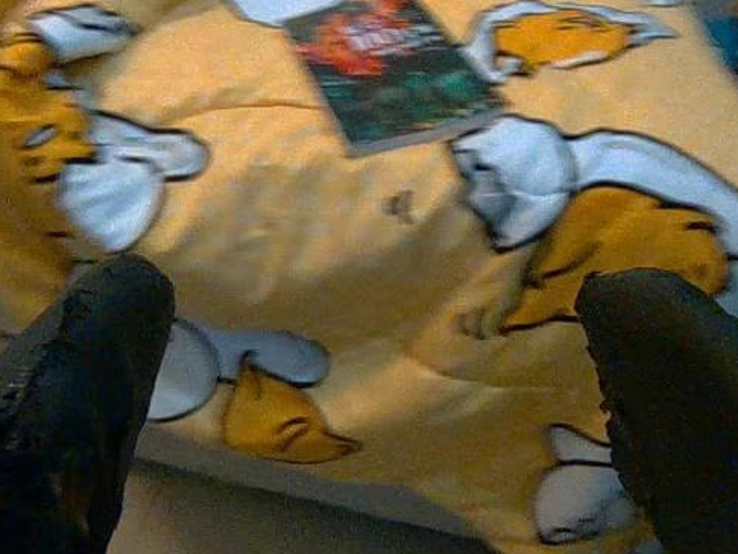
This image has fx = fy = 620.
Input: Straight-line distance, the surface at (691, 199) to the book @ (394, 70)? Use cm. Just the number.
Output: 25.1
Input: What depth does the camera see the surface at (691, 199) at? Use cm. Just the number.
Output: 46.0
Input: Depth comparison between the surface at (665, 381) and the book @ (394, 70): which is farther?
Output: book @ (394, 70)
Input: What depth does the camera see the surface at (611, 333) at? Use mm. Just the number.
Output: 97
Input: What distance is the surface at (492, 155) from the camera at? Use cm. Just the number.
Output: 46.2
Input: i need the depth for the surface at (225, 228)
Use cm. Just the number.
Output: 45.7
